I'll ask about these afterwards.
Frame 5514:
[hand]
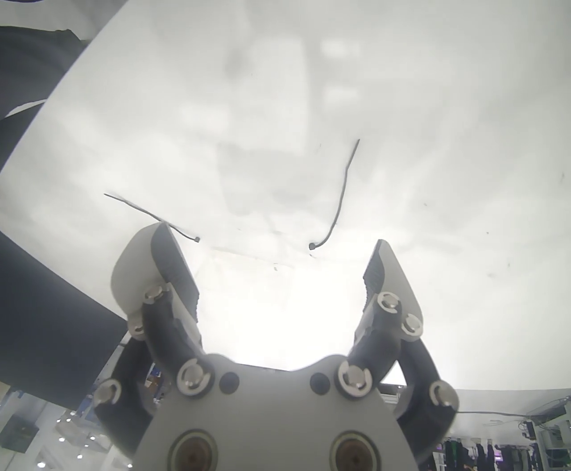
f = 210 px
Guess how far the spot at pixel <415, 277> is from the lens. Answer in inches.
The distance between the lens and the spot at pixel <415, 277> is 7.2 in.
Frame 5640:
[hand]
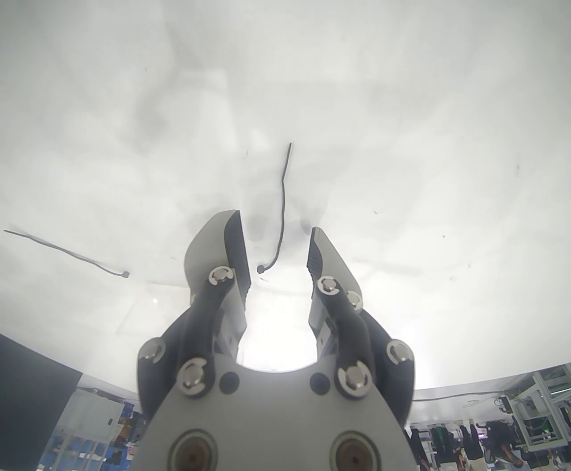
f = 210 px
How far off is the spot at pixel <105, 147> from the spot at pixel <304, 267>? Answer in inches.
The spot at pixel <304, 267> and the spot at pixel <105, 147> sit about 5.4 in from each other.
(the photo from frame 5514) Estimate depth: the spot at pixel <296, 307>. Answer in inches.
In camera coordinates, the spot at pixel <296, 307> has a depth of 10.7 in.
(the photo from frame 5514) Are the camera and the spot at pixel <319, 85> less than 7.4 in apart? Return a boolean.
True
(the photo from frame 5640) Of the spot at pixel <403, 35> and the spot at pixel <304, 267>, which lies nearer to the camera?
When the spot at pixel <403, 35> and the spot at pixel <304, 267> are compared by distance to the camera, the closer is the spot at pixel <403, 35>.
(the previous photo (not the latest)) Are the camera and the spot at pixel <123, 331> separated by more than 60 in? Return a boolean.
False
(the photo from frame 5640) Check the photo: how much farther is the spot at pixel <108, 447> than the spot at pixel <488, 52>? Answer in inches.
Relative to the camera, the spot at pixel <108, 447> is deeper than the spot at pixel <488, 52> by 141.4 in.
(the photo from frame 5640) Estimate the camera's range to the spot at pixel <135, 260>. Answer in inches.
Along the camera's viewing axis, the spot at pixel <135, 260> is 6.4 in out.
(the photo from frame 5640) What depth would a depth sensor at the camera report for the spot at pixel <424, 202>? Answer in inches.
The estimated depth of the spot at pixel <424, 202> from the camera is 4.5 in.
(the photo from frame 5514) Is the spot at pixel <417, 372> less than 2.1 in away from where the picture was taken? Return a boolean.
False
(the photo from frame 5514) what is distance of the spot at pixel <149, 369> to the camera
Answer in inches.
The range from the camera to the spot at pixel <149, 369> is 2.8 in.
